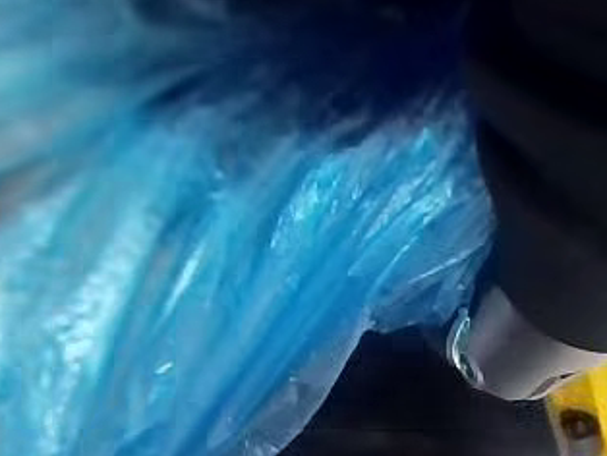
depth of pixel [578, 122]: 6.4 centimetres
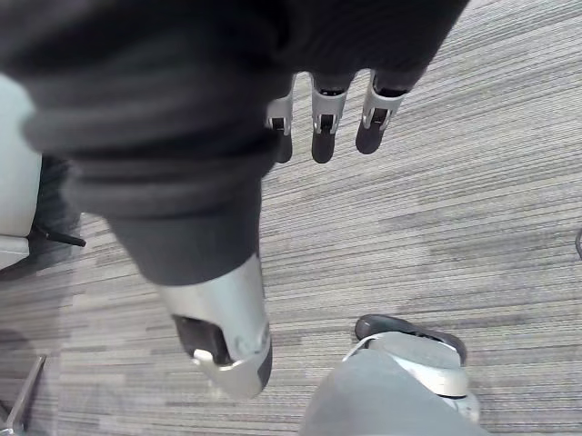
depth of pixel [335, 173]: 63.7 centimetres
